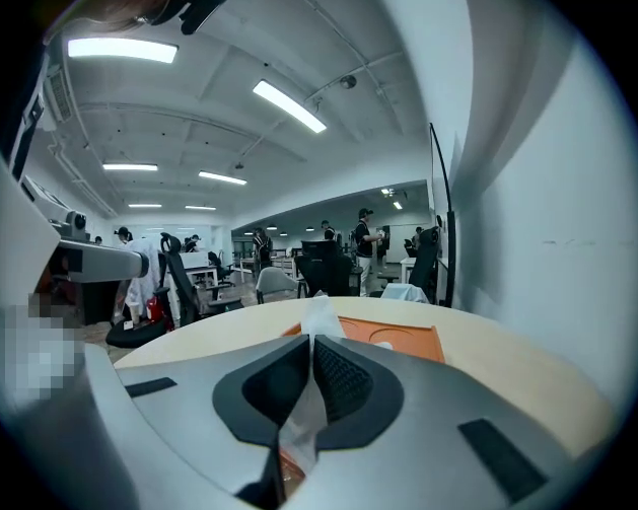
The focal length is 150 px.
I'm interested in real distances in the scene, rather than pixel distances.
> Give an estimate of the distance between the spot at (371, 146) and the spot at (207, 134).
~3.54 m
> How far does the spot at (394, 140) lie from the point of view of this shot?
~2.46 m
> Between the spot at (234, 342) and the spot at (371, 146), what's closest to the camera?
The spot at (234, 342)
